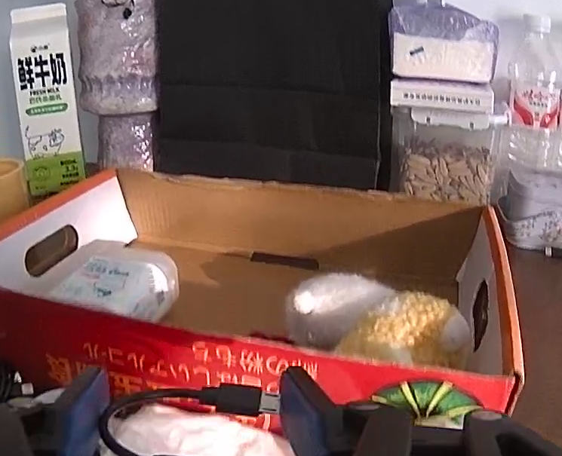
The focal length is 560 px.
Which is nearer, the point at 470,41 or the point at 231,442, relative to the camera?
the point at 231,442

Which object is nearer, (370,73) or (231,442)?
(231,442)

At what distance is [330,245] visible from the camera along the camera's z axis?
460mm

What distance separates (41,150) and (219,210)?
0.953 ft

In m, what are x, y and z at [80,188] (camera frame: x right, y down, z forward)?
(-0.164, -0.033, 0.441)

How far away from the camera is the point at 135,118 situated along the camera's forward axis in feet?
2.150

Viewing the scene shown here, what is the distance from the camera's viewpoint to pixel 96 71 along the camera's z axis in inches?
24.44

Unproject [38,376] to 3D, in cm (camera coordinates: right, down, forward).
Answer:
(-13.8, 8.6, 29.3)

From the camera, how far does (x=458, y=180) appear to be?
0.541 meters

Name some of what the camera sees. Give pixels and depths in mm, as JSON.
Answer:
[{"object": "white-and-yellow plush toy", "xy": [382, 317], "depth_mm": 290}, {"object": "white packet", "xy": [117, 280], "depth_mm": 344}]

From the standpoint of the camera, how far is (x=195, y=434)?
243 mm

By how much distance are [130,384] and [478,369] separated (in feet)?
0.599

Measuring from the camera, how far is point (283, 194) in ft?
1.493

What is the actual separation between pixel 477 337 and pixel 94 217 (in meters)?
0.315

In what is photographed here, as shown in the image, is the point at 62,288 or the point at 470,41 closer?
the point at 62,288

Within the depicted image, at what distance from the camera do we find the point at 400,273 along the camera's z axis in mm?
451

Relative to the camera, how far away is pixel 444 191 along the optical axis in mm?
549

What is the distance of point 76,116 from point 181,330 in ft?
1.543
